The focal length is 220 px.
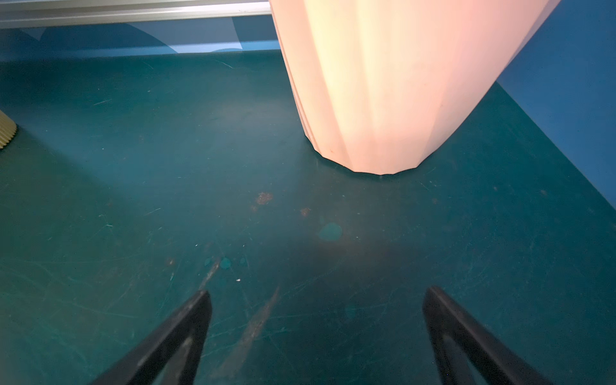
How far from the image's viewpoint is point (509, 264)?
0.511ft

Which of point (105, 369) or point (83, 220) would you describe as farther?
point (83, 220)

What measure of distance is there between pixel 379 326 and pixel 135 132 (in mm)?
320

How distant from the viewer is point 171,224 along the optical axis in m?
0.189

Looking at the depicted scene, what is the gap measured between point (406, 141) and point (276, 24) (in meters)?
0.120

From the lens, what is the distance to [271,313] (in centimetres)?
14.6

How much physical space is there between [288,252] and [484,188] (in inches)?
7.14

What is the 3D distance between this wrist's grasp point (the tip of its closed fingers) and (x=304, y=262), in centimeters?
7.1

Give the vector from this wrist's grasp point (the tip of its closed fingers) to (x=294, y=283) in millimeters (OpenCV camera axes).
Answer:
(-10, 21, 62)

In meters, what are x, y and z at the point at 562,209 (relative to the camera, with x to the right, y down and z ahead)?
(0.208, 0.026, 0.178)

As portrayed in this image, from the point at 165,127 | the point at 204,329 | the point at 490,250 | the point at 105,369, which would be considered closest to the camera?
the point at 204,329

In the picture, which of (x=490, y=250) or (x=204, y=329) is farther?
(x=490, y=250)

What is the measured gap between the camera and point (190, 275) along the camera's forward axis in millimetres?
163

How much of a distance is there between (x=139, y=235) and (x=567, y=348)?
305 millimetres

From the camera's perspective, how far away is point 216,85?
32.2cm

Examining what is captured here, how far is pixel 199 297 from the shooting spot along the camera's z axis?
0.088m

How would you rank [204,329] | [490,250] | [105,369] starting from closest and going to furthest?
[204,329] → [105,369] → [490,250]

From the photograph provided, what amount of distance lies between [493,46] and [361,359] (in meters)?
0.176

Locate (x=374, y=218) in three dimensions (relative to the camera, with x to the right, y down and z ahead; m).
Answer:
(0.055, 0.033, 0.183)

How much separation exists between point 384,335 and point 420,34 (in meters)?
0.159

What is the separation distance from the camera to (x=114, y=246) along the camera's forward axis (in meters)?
0.180

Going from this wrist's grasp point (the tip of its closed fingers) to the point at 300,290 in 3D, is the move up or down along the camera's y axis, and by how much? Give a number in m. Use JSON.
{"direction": "down", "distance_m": 0.025}

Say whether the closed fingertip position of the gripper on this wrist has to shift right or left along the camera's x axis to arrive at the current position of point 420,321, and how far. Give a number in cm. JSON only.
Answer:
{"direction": "right", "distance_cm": 7.2}

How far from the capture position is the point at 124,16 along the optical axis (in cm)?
30.3

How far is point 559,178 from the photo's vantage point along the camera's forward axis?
0.196 m

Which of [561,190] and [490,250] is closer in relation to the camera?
[490,250]

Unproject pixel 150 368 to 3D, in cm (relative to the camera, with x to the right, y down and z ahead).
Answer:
(-4.6, 5.2, 6.3)
